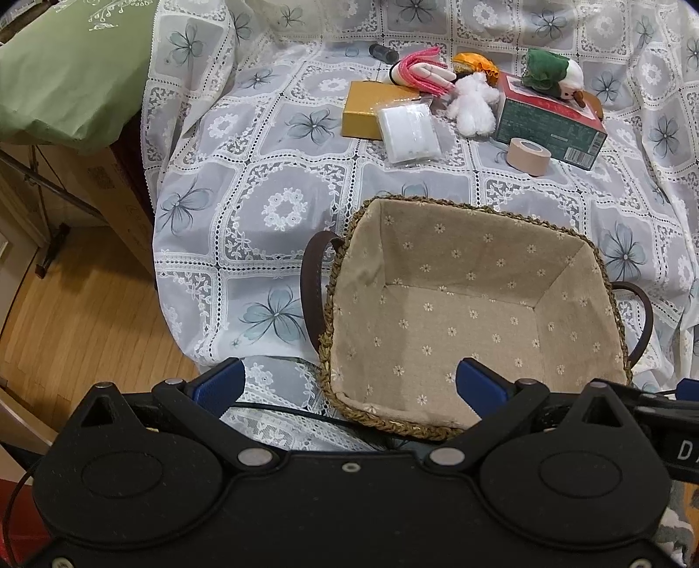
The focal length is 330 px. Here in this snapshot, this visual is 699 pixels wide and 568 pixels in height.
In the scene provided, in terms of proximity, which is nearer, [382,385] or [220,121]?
[382,385]

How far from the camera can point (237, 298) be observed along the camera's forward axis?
0.32 metres

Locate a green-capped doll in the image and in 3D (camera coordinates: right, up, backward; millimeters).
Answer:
[552,72], at (233, 247, -266)

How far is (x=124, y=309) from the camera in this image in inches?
36.57

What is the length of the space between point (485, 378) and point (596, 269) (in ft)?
0.74

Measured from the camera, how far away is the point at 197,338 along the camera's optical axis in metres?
0.30

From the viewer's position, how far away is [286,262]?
1.007 feet

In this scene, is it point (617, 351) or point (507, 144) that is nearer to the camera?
point (617, 351)

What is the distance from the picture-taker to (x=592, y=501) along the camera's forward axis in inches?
1.44

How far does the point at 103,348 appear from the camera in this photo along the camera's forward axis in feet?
2.81

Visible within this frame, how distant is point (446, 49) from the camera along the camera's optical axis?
0.47 metres

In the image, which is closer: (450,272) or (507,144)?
(450,272)

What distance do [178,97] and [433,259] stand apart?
1.258 ft

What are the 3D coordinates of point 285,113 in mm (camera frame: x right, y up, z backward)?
(-86, 219, -372)

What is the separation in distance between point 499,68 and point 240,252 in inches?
21.85

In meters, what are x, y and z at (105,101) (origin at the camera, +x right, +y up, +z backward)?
(-0.277, 0.206, -0.241)

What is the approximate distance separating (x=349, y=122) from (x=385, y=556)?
1.185 ft

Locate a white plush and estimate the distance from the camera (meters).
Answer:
(473, 107), 0.336 meters

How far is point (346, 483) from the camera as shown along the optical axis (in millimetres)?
53

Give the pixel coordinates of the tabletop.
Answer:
[279,209]

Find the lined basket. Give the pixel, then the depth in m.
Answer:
(459, 323), 0.307 m
